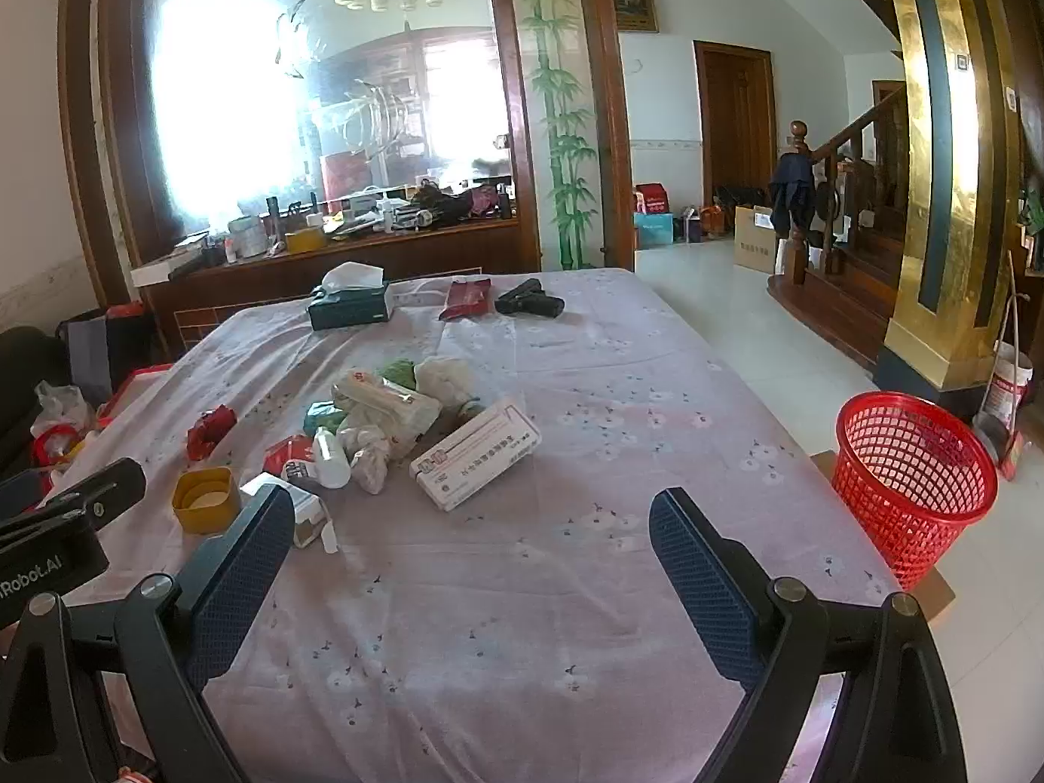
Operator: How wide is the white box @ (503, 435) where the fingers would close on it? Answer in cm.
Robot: 5.4
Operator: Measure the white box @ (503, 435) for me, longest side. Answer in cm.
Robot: 11.5
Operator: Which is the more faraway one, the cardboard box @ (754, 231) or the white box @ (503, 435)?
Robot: cardboard box
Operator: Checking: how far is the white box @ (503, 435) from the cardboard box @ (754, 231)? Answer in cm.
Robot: 368.0
